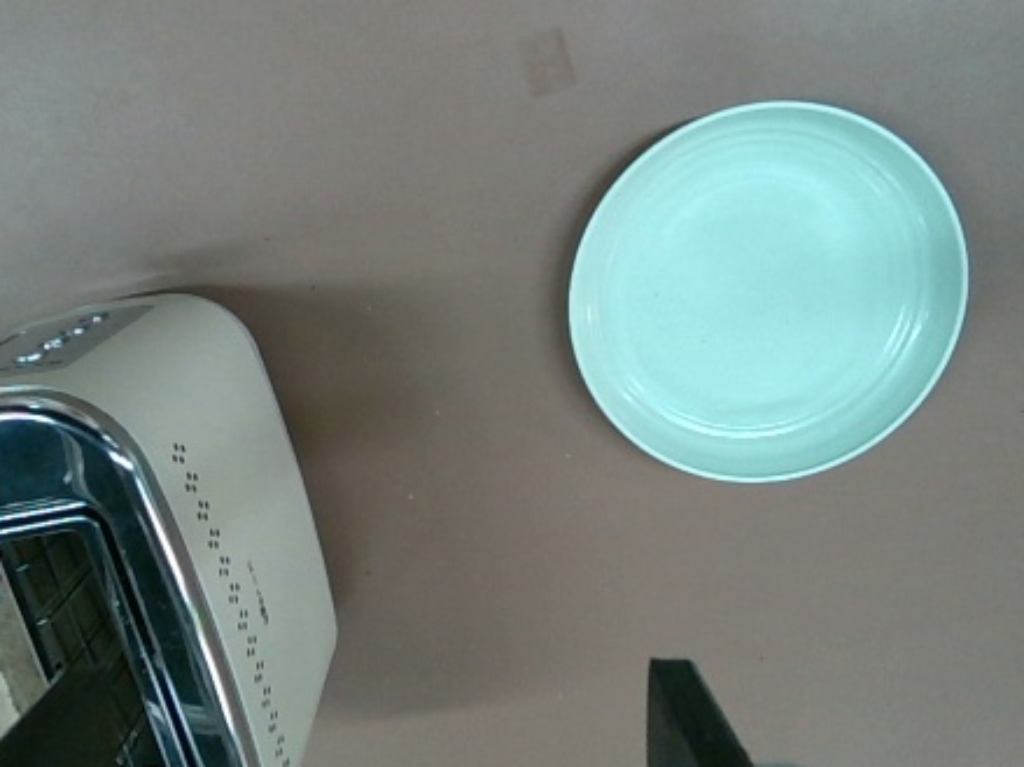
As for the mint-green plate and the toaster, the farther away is the mint-green plate.
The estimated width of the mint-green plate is 200 millimetres.
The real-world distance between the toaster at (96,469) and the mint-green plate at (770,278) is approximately 340 millimetres.
